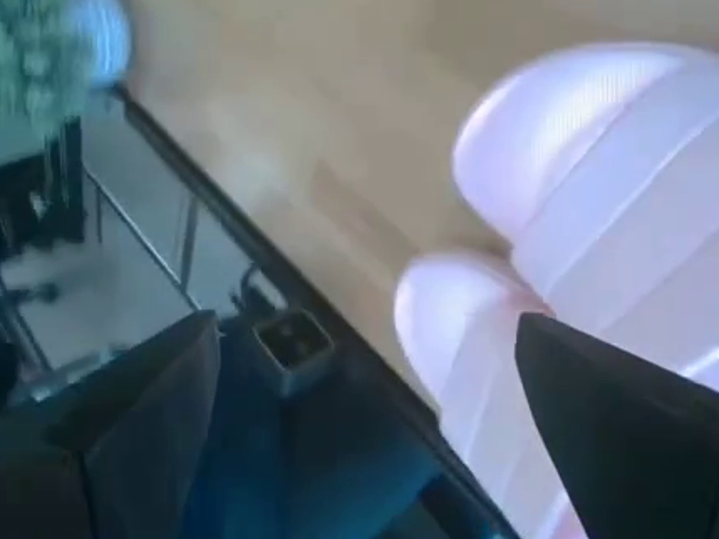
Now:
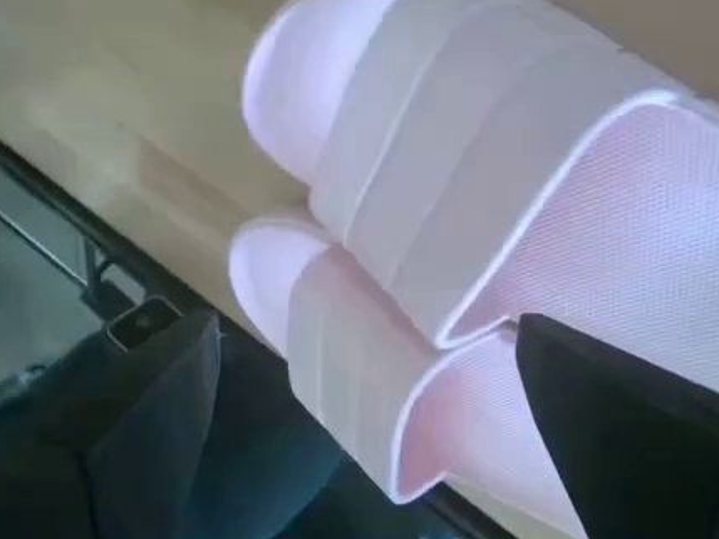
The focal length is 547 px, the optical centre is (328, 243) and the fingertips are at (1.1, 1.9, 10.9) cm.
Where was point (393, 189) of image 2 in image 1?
[617, 260]
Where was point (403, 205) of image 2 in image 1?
[625, 277]
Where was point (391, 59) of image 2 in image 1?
[642, 138]
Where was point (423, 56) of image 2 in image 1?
[679, 137]
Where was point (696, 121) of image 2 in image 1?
out of view
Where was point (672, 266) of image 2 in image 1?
out of view
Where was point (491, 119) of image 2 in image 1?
out of view
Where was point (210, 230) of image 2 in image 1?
[374, 259]
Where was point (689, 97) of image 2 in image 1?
out of view
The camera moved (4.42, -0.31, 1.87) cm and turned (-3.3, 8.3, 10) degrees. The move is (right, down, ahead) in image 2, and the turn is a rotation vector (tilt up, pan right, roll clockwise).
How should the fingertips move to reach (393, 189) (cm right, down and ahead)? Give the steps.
Match in image 1: (617, 260)
Lens distortion: small
Corrected for the turn = (617, 260) rotated by (3.3, -8.3, -10) degrees = (519, 188)
Disparity in x = 519 − 393 = 126 px
Pixels from centre = 519 − 328 = 191 px
Depth = (focal length × move right − pixels from centre × move ahead) / disparity = (547 × 4.42 − 191 × 1.87) / 126 = (2417.74 − 357.17) / 126 = 2060.57 / 126 = 16.4 cm
Right of the camera = (x − centre x) × depth / focal length = (393 − 328) × 16.4 / 547 = 1.9 cm
Down from the camera = (y − centre y) × depth / focal length = (189 − 243) × 16.4 / 547 = -1.6 cm
Offset = (right, down, depth) − fingertips = (1.9, -1.6, 16.4) − (1.1, 1.9, 10.9) = (0.8, -3.5, 5.5) cm
Between the fingers? no
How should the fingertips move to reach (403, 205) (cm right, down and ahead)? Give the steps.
Match in image 1: (625, 277)
Lens distortion: small
Corrected for the turn = (625, 277) rotated by (3.3, -8.3, -10) degrees = (528, 202)
Disparity in x = 528 − 403 = 125 px
Pixels from centre = 528 − 328 = 200 px
Depth = (focal length × move right − pixels from centre × move ahead) / disparity = (547 × 4.42 − 200 × 1.87) / 125 = (2417.74 − 374) / 125 = 2043.74 / 125 = 16.3 cm
Right of the camera = (x − centre x) × depth / focal length = (403 − 328) × 16.3 / 547 = 2.2 cm
Down from the camera = (y − centre y) × depth / focal length = (205 − 243) × 16.3 / 547 = -1.1 cm
Offset = (right, down, depth) − fingertips = (2.2, -1.1, 16.3) − (1.1, 1.9, 10.9) = (1.1, -3.0, 5.4) cm
Between the fingers? no
